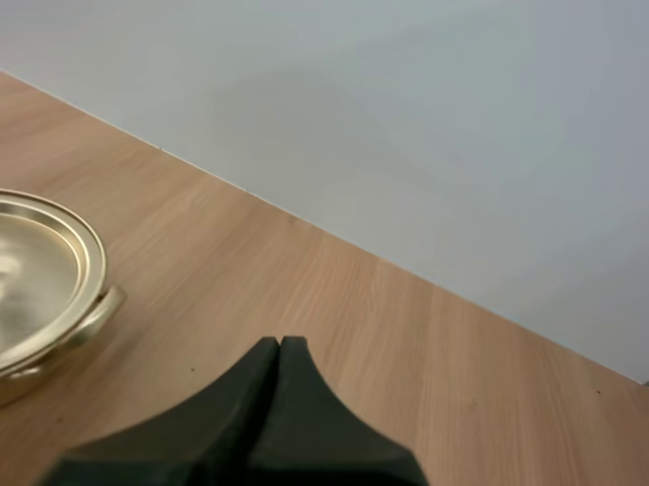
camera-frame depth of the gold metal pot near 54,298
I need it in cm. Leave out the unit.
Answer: 26.5
